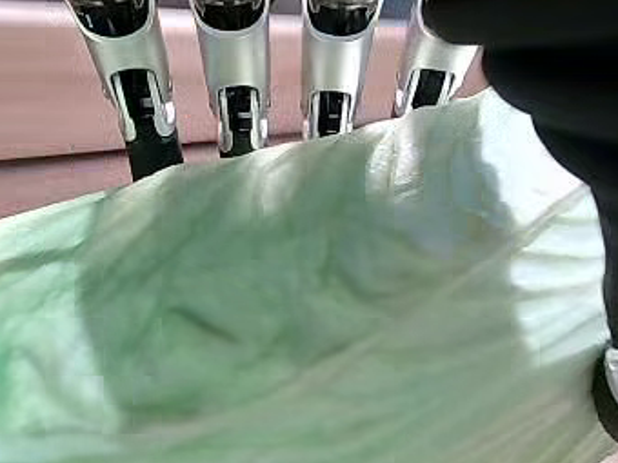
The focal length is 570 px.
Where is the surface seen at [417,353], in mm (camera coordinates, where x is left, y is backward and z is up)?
(-19, -101, -22)

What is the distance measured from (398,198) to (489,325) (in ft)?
0.095

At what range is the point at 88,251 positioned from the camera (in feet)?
0.336

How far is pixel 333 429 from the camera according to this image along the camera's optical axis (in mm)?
96

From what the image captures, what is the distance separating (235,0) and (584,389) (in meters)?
0.107

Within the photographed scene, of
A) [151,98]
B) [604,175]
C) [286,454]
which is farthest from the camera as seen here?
[151,98]

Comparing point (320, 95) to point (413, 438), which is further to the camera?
point (320, 95)

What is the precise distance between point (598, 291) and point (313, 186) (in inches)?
2.25

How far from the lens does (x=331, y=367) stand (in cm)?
9.7

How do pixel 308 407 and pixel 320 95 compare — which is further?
pixel 320 95

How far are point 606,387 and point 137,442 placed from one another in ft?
0.276

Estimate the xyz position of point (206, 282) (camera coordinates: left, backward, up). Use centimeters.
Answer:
(1.9, -10.3, -0.9)

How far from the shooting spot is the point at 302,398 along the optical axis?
0.095m

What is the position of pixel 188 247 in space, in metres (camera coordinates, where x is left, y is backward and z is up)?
(0.023, -0.105, -0.003)

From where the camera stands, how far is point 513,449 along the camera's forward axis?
10.6 cm

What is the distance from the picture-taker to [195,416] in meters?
0.092

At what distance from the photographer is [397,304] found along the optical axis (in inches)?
4.06

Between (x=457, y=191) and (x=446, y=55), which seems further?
(x=446, y=55)

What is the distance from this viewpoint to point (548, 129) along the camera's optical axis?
72 millimetres

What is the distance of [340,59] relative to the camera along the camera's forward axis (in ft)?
0.508

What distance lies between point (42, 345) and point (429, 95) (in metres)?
0.121

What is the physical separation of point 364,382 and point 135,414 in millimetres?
39

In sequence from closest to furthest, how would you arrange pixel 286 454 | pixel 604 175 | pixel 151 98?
pixel 604 175 < pixel 286 454 < pixel 151 98
